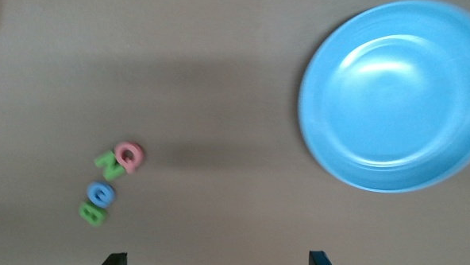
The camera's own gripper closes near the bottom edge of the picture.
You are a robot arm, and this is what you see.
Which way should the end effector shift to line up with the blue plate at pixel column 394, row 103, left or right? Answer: Going by the photo, right.
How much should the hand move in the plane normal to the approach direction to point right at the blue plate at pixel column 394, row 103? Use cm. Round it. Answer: Move 18cm right and 8cm up.
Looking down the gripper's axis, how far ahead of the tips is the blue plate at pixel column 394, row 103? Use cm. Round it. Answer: Approximately 18cm.
